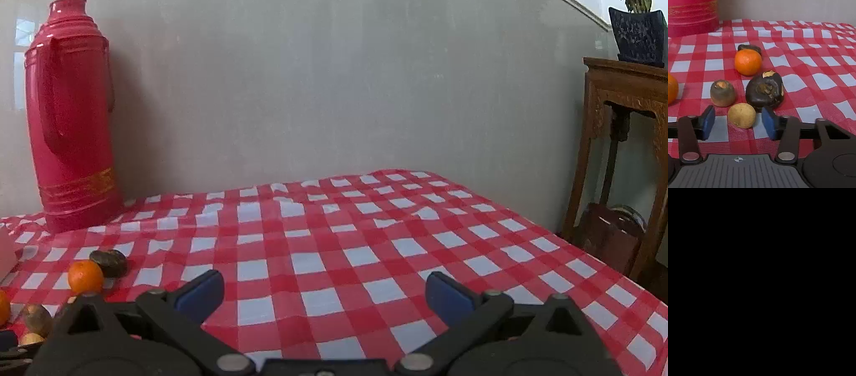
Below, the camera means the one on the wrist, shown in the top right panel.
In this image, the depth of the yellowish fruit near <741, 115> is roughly 0.151 m.
